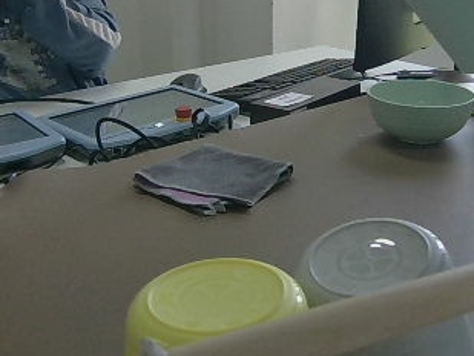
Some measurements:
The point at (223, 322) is 6.4 inches above the table.
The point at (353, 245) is 6.3 inches above the table.
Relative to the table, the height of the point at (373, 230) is 6.4 inches.
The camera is 11.1 inches above the table.
